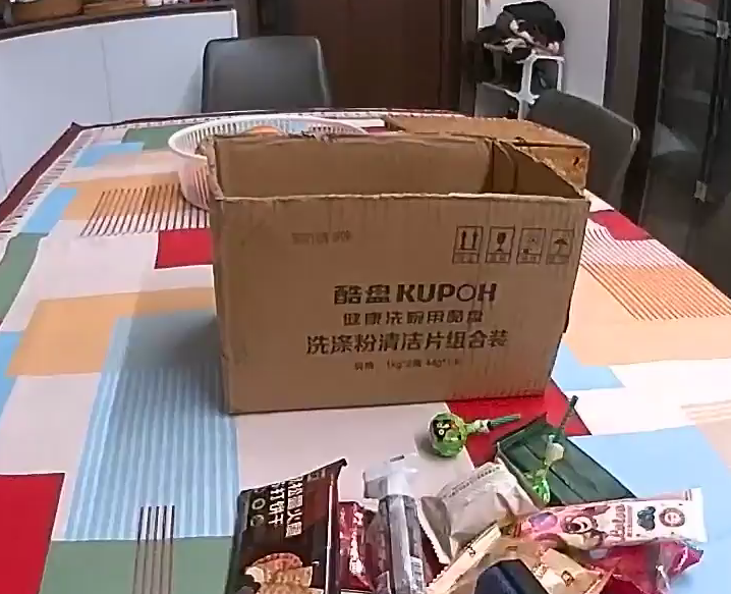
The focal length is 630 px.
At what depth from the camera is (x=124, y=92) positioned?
1976 millimetres

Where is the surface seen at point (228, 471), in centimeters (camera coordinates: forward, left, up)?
(35.4, 8.0, -10.3)

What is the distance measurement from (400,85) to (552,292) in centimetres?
244.9

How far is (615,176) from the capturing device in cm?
92.2

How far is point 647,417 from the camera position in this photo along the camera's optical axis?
0.434m

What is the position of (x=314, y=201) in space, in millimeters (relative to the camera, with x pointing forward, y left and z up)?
(336, 27, 52)

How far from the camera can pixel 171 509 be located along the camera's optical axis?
0.322 metres

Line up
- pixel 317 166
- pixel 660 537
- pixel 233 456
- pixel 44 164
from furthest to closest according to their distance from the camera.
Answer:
1. pixel 44 164
2. pixel 317 166
3. pixel 233 456
4. pixel 660 537

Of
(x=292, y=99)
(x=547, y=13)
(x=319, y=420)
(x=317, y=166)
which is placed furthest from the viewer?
(x=547, y=13)

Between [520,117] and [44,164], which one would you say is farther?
[520,117]

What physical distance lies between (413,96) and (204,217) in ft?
7.119

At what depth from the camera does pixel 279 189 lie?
0.476m

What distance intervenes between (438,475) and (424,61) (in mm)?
2547

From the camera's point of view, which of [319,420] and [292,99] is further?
[292,99]

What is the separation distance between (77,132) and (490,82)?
5.858 feet

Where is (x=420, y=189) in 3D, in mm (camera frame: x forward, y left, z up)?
(500, -47, 87)

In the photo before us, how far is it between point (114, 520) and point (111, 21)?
6.575ft

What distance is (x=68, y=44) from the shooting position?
1.848 meters

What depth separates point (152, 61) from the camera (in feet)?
6.412

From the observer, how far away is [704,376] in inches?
19.38

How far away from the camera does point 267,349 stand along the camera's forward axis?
37.7 cm

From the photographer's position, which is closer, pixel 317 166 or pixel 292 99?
pixel 317 166

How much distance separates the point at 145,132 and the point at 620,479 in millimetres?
1070
